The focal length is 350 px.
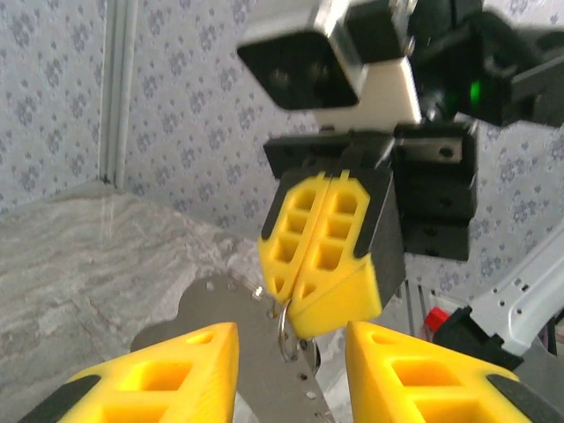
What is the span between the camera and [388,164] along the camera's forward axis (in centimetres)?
14.7

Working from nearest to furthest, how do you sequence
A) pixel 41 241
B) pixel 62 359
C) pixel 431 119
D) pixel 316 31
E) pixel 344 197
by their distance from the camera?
pixel 316 31, pixel 344 197, pixel 431 119, pixel 62 359, pixel 41 241

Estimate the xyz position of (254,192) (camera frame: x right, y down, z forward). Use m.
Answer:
(-0.073, -0.044, 0.787)

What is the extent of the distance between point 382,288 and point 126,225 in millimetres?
626

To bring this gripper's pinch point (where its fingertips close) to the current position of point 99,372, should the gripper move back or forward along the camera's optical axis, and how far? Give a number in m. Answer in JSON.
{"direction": "back", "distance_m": 0.027}

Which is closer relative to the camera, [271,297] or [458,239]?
[271,297]

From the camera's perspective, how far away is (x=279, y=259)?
14.7 cm

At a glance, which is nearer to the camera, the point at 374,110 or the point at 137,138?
the point at 374,110

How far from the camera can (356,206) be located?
0.465 feet

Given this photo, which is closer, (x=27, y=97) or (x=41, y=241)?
(x=41, y=241)

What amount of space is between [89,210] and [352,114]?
65.4cm

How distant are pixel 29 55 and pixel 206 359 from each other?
71.8cm

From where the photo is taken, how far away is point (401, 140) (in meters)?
0.157

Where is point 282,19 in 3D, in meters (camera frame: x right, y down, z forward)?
(-0.001, -0.069, 0.124)

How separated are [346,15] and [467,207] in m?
0.097

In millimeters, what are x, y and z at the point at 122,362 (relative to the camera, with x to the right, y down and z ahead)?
(-33, 30, 69)

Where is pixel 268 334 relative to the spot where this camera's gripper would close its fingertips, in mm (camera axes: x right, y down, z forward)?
(-8, 10, 34)

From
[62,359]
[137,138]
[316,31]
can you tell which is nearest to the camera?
[316,31]

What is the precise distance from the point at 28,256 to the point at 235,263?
323mm

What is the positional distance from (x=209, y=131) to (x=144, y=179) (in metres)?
0.221

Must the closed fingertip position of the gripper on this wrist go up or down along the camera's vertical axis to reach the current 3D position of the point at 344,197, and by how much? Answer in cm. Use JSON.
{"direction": "up", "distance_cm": 4.1}

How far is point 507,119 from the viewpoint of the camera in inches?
8.30

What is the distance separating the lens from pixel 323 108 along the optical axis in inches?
5.85

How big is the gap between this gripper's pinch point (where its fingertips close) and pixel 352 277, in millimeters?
40

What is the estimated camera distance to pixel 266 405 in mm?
134

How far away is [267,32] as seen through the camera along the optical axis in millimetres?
125

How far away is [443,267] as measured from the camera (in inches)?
28.84
